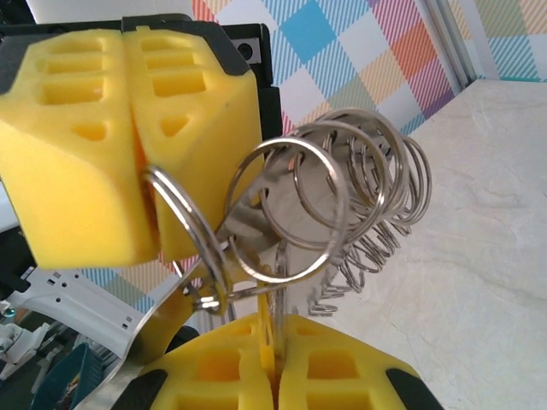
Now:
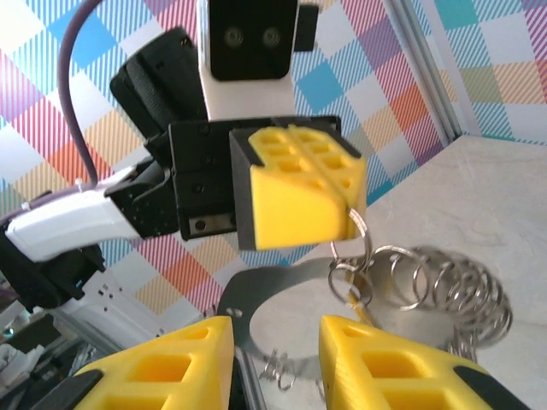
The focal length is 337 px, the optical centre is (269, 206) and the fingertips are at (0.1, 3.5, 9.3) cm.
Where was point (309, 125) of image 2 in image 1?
[177, 27]
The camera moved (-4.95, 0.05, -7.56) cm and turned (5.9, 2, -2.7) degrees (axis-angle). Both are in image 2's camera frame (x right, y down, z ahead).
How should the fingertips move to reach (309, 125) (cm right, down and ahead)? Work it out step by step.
Match in image 1: (177, 27)
Lens distortion: small
With the camera's turn undone = (177, 27) rotated by (-5.9, -2, 2.7) degrees = (176, 64)
Shift in x = 176 - 309 = -133 px
Pixels from centre = 176 - 269 = -93 px
Depth = (focal length · move right - pixels from centre · move ahead) / shift = (337 · (-4.95) - (-93) · (-7.56)) / (-133) = (-1668.15 - 703.08) / (-133) = -2371.23 / (-133) = 17.8 cm
Right of the camera = (x - centre x) · depth / focal length = (309 - 269) · 17.8 / 337 = 2.1 cm
Down from the camera = (y - centre y) · depth / focal length = (125 - 206) · 17.8 / 337 = -4.3 cm
Offset = (right, down, depth) - fingertips = (2.1, -4.3, 17.8) - (0.1, 3.5, 9.3) = (2.0, -7.8, 8.5) cm
If I closed now, would that point be between the fingertips? no
